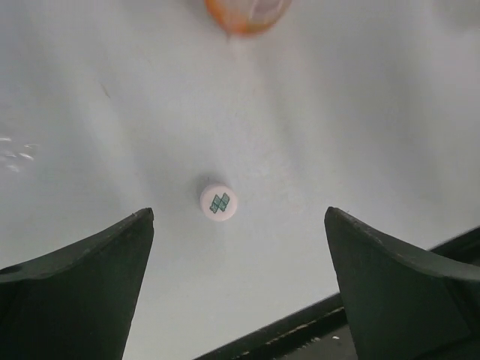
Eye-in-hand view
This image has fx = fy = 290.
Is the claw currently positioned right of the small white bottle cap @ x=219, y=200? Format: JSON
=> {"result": true}
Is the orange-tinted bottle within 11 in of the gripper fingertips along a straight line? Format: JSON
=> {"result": true}
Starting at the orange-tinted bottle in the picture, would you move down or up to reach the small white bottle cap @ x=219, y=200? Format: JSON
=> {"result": "down"}
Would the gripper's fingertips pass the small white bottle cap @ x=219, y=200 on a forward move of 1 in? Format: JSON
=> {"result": false}
